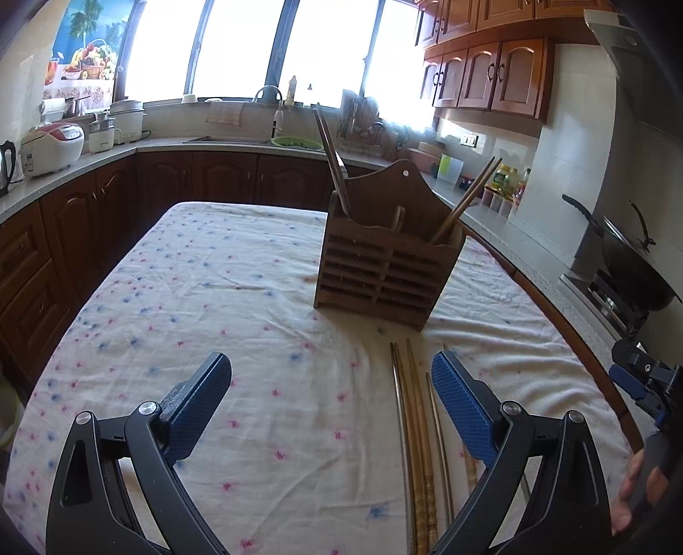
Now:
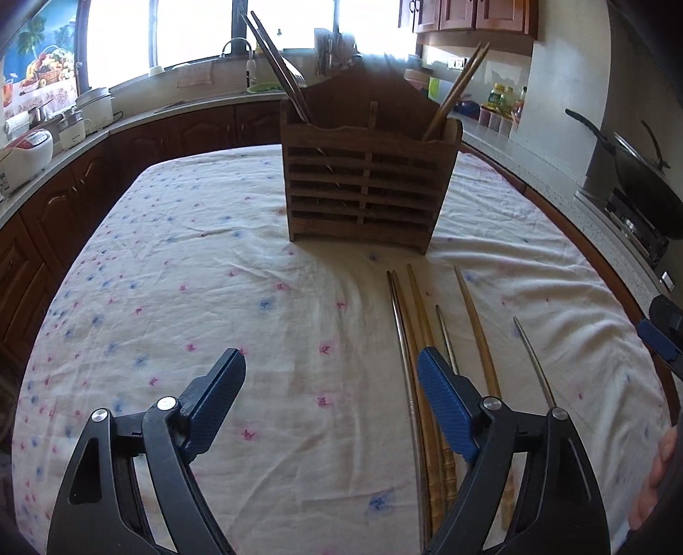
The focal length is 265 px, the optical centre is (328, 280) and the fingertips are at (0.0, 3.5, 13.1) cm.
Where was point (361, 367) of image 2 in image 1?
[367, 413]
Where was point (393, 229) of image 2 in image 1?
[399, 309]
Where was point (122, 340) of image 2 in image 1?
[164, 366]
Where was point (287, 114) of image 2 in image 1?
[334, 208]
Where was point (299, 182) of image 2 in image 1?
[332, 263]
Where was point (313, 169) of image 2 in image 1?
[345, 254]
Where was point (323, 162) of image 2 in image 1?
[355, 251]
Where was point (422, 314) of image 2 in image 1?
[415, 379]
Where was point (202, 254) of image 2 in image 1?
[238, 306]
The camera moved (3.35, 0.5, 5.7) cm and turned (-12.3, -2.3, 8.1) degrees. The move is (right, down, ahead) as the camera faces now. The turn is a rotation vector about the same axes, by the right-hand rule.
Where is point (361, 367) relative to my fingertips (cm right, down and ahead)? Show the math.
In image 1: (367, 413)
Lens distortion: too large to triangulate
Depth ≈ 16.6 cm
Right of the camera ≈ 2.2 cm
Down from the camera ≈ 5.7 cm
From the fingertips = (right, down, depth) - fingertips = (2.2, 5.7, 16.6) - (0.0, 3.5, 13.1) = (2.2, 2.2, 3.5) cm
Between the fingers? no
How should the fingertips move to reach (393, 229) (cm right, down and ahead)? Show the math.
In image 1: (399, 309)
Lens distortion: small
Corrected for the turn = (399, 309) rotated by (12.3, 2.3, -8.1) degrees = (410, 241)
Shift in x = 410 - 393 = 17 px
Pixels from centre = 410 - 328 = 82 px
Depth = (focal length · move right - pixels from centre · move ahead) / shift = (265 · 3.35 - 82 · 5.7) / 17 = (887.75 - 467.4) / 17 = 420.35 / 17 = 24.7 cm
Right of the camera ≈ 6.3 cm
Down from the camera ≈ -4.9 cm
From the fingertips = (right, down, depth) - fingertips = (6.3, -4.9, 24.7) - (0.0, 3.5, 13.1) = (6.3, -8.4, 11.6) cm
Between the fingers? no
